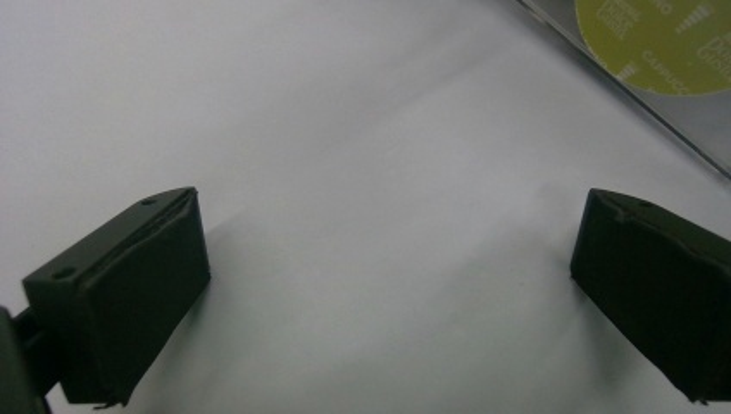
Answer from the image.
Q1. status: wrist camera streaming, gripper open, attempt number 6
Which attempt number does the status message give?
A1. 6

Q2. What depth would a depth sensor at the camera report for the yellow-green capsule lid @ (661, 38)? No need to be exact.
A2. The camera is 98 mm from the yellow-green capsule lid @ (661, 38).

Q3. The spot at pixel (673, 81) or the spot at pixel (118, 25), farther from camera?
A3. The spot at pixel (118, 25) is farther.

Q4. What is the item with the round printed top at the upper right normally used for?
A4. making a coffee drink

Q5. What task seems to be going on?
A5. unclear; the gripper is open and empty

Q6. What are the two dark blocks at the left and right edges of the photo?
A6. the gripper's fingers

